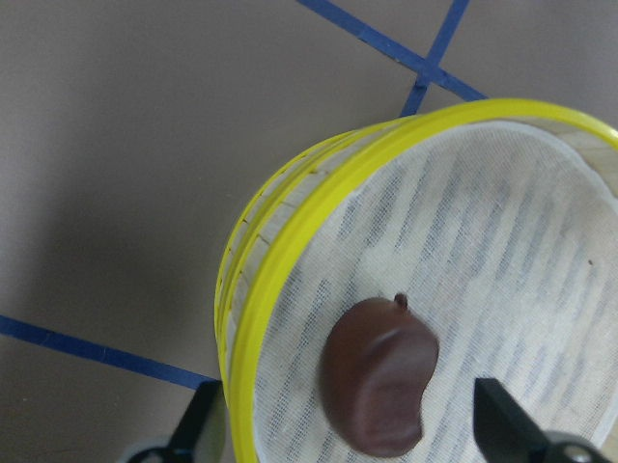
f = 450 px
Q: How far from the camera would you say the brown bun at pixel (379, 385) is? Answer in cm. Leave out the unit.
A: 16.7
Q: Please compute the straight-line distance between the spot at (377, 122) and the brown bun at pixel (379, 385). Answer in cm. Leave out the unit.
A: 17.3
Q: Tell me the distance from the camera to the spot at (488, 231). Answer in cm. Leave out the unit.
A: 21.3
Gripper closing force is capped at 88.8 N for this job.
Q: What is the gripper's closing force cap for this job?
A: The closing force is capped at 88.8 N.
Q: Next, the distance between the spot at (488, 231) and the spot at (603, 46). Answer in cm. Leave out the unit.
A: 21.3
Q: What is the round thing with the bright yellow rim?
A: It is a round, shallow container with a white lining, like a basket or steamer.
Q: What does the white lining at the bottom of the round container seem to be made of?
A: Cloth or textured paper
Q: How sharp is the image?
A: Slightly soft and grainy
